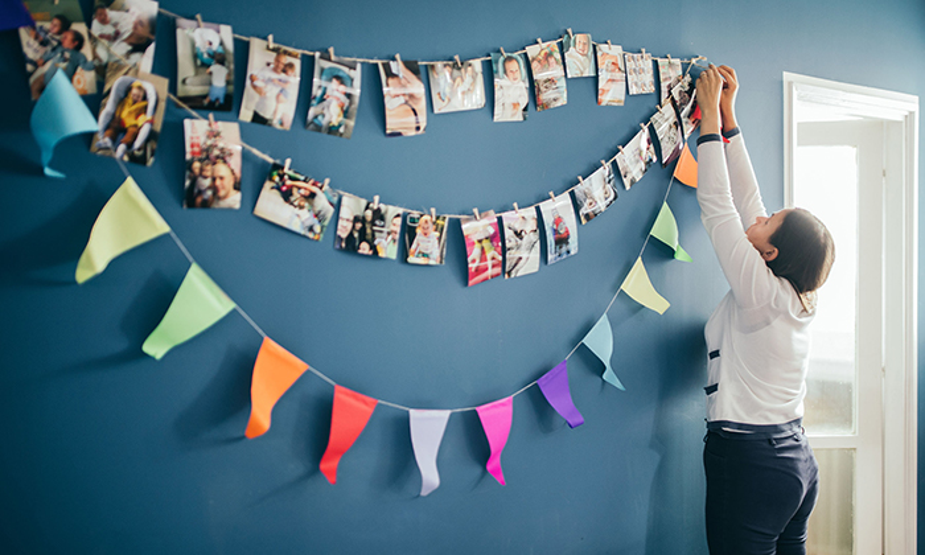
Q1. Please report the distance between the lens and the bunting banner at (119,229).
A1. Close to 101.6 cm.

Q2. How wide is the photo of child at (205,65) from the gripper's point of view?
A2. Somewhere near 9.7 cm.

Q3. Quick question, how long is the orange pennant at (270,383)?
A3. Best guess, 16.8 cm.

